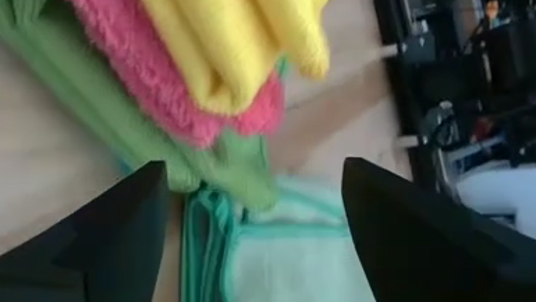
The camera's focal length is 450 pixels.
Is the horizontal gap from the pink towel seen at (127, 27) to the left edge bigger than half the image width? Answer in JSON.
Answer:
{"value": "no"}
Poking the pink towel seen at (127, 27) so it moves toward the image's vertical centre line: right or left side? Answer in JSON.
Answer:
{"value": "left"}
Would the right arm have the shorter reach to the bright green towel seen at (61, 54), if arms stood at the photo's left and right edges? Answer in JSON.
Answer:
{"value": "no"}
